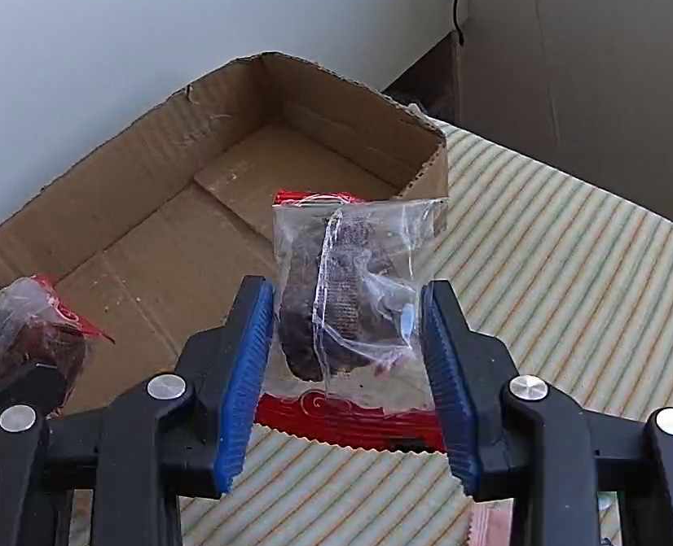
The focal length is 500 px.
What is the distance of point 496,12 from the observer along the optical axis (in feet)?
1.76

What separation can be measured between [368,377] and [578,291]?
17.7 centimetres

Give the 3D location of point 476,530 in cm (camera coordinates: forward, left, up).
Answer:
(19.1, -5.8, -11.4)

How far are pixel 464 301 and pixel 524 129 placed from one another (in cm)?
49.0

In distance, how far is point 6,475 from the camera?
0.192 ft

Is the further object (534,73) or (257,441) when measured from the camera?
(534,73)

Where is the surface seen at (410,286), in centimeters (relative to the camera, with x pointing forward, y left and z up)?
(11.5, -1.7, -0.3)

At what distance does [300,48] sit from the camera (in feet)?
1.41

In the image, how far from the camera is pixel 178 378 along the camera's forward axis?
84 mm

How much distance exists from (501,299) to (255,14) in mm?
298

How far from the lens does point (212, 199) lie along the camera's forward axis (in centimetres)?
32.0

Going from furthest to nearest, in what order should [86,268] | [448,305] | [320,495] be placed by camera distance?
[86,268] > [320,495] > [448,305]

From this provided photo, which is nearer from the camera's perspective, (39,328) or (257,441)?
(39,328)

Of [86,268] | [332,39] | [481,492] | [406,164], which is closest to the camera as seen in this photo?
[481,492]

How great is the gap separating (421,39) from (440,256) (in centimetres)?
40.2

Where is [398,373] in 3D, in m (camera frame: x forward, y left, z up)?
(0.110, -0.013, -0.023)

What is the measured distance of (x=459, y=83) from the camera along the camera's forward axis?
0.68 m

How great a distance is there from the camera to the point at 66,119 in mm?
300

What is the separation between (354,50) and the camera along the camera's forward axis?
48.6 cm

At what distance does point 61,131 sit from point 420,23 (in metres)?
0.43

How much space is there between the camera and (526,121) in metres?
0.64

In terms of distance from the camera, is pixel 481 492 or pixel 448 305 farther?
pixel 448 305

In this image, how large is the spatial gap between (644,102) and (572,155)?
0.14m
